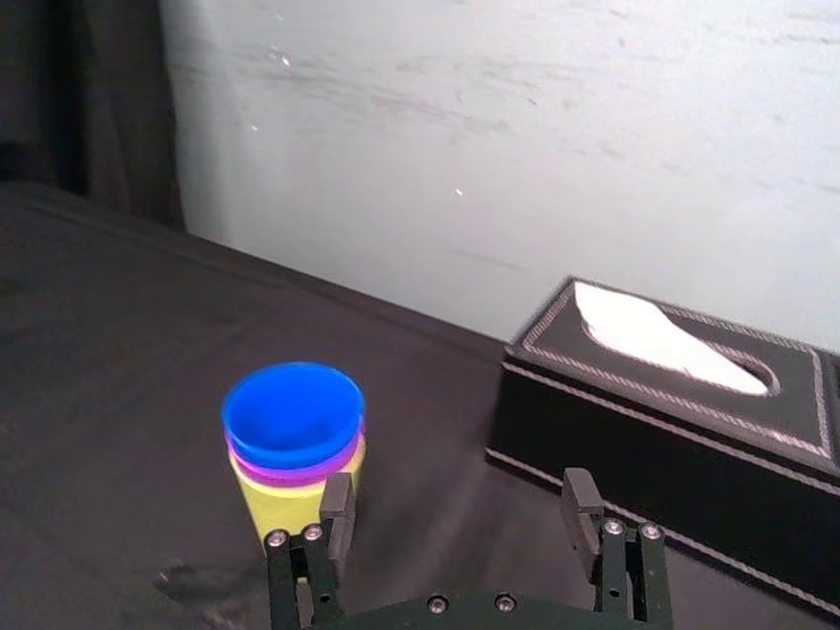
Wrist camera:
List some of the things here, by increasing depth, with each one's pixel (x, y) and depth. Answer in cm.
- black tissue box: [748, 483], 26.4 cm
- stacked plastic cup: [289, 428], 27.6 cm
- white tissue: [634, 327], 31.8 cm
- black curtain: [87, 106], 80.8 cm

